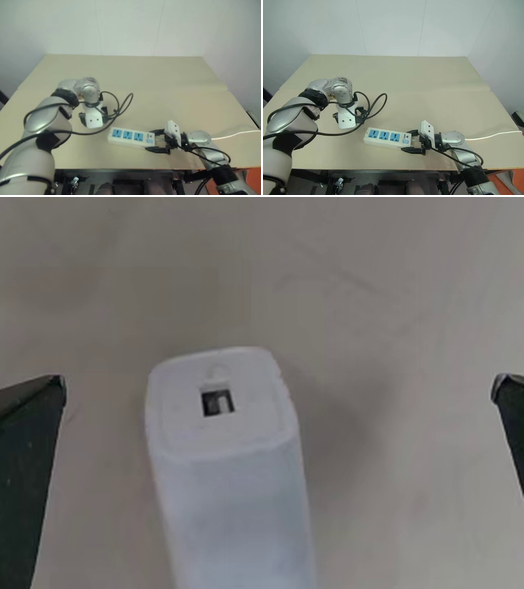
Which of the spot at x=456, y=350 or the white charger at x=231, y=520 is the shorter distance from the camera?
(a) the spot at x=456, y=350 (b) the white charger at x=231, y=520
b
From this vantage point, how far off is the spot at x=220, y=508?
(a) 101 mm (b) 238 mm (c) 66 mm (d) 155 mm
a
Say the depth of the spot at x=507, y=340.
(a) 73 mm (b) 125 mm (c) 42 mm
b
So how far away from us is the spot at x=236, y=450 in this picture?
(a) 98 mm (b) 466 mm (c) 277 mm (d) 165 mm
a
Please report the distance between the lens and the spot at x=451, y=206.
(a) 212 mm (b) 113 mm (c) 61 mm (d) 396 mm
b
camera to the spot at x=357, y=236 distance pls
(a) 205 mm (b) 113 mm
b
Estimate, in the real 3D scene, the distance from the white charger at x=231, y=520 to the spot at x=236, y=450. (in millimetres)
12 mm
the depth at the spot at x=475, y=337?
(a) 124 mm (b) 221 mm (c) 70 mm
a
